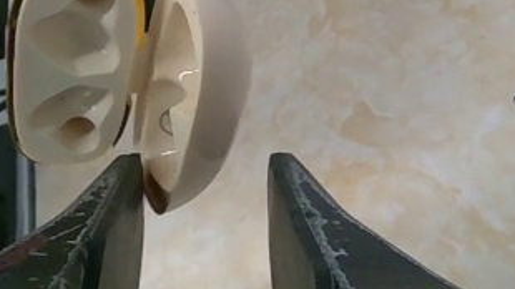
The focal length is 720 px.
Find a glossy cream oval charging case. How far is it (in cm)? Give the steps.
Position in the image: (95, 65)
Edges: (10, 7), (244, 101)
Apparent size = sqrt((244 - 10)**2 + (101 - 7)**2) = 252 px
Physical size ~ 4.1 cm
Distance = focal length * physical size / apparent size = 720 * 4.1 / 252 = 11.7 cm
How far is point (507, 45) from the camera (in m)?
0.45
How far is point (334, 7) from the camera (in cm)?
55.2
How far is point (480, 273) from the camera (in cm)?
35.9
